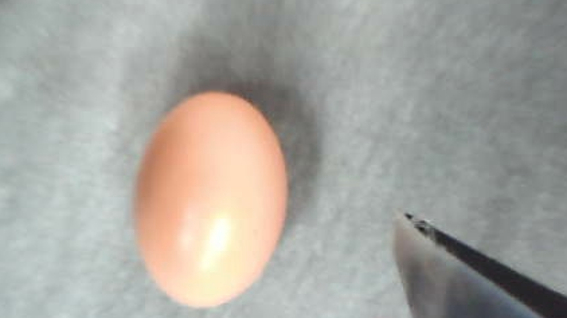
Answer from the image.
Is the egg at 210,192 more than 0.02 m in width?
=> yes
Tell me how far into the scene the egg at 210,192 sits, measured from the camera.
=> 15.8 cm
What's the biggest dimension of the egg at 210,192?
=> 5.9 cm
